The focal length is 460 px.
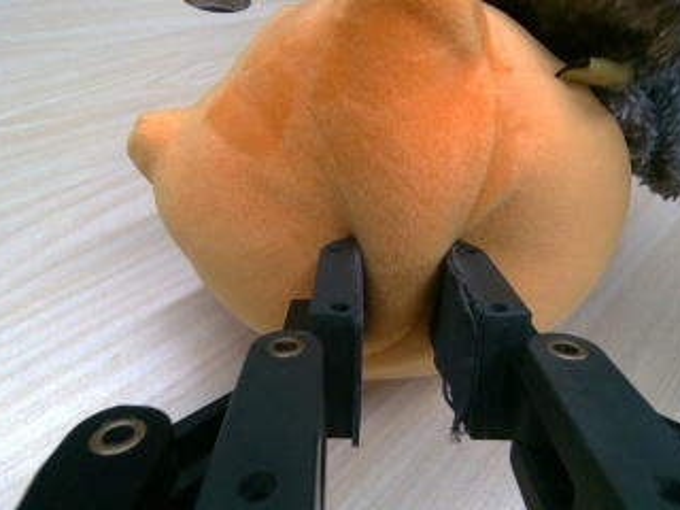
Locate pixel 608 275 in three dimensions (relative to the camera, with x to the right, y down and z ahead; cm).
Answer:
(13.3, 1.0, 22.2)

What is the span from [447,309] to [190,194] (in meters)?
0.068

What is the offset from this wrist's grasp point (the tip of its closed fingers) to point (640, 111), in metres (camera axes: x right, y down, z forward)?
(0.070, -0.047, 0.013)

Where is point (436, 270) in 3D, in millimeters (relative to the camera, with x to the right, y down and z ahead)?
(20, 3, 96)

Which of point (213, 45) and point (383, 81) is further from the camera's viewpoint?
point (213, 45)

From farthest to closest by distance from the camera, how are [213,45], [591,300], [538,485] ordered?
[213,45] → [591,300] → [538,485]

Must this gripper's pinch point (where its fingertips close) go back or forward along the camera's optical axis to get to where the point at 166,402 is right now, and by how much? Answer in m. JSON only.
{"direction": "forward", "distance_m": 0.038}

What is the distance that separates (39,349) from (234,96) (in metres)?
0.112

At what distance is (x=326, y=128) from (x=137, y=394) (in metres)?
0.105

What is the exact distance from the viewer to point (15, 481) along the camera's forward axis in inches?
5.12

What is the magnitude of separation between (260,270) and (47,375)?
0.091 m

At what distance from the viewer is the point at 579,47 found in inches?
5.15

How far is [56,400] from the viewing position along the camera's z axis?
0.476 feet

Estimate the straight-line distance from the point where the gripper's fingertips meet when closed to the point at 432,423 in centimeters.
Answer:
7.3

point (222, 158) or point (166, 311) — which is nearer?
point (222, 158)

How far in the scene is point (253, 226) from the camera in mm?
106

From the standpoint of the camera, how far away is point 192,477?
6.3 centimetres

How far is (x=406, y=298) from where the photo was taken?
9.8cm

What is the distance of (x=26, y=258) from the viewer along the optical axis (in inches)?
6.90

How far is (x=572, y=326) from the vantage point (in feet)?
0.649

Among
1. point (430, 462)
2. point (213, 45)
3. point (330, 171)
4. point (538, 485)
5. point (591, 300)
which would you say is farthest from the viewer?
point (213, 45)

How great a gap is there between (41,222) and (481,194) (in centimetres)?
17.5

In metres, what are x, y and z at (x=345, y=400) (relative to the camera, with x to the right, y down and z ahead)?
(0.001, 0.025, 0.080)

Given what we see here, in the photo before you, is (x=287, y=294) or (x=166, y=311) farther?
(x=166, y=311)

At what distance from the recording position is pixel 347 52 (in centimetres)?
10.6

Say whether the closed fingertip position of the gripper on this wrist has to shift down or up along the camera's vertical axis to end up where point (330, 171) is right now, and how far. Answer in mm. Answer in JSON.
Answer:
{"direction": "up", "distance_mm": 24}

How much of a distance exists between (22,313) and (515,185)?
0.164 meters
